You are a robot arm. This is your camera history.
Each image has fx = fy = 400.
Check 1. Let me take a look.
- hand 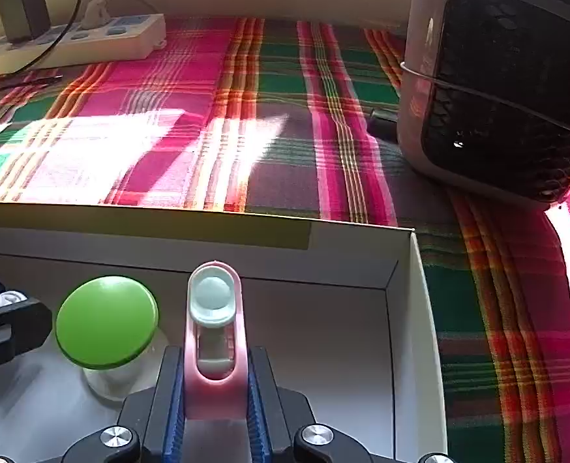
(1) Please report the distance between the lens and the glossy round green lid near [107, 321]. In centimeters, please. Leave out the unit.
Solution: 11
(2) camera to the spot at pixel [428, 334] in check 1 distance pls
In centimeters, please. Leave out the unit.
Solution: 11
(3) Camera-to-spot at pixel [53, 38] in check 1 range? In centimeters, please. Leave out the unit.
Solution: 33
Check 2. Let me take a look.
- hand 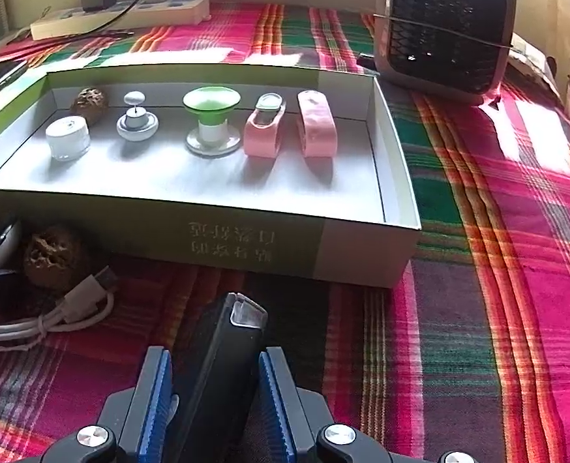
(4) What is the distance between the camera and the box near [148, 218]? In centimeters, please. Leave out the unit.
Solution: 15
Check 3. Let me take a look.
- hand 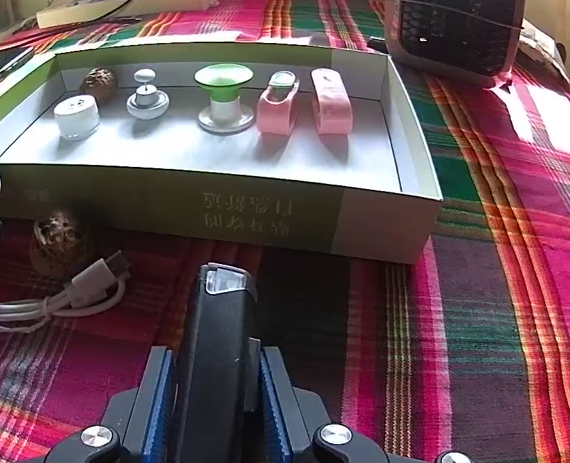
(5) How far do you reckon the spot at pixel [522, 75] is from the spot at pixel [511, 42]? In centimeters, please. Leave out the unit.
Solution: 14
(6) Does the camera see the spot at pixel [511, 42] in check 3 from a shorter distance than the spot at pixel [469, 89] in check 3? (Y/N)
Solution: Y.
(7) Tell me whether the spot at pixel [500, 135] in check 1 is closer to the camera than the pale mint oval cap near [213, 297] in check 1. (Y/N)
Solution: N.
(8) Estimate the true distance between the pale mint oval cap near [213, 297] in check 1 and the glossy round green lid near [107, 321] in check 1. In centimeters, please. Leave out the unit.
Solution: 3
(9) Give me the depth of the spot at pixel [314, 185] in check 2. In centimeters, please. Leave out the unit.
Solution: 22
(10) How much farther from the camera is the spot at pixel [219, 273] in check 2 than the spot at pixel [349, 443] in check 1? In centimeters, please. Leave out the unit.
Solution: 10
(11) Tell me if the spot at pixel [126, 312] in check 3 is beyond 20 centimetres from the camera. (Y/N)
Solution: N.
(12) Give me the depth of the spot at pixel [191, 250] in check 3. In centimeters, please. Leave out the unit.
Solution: 16
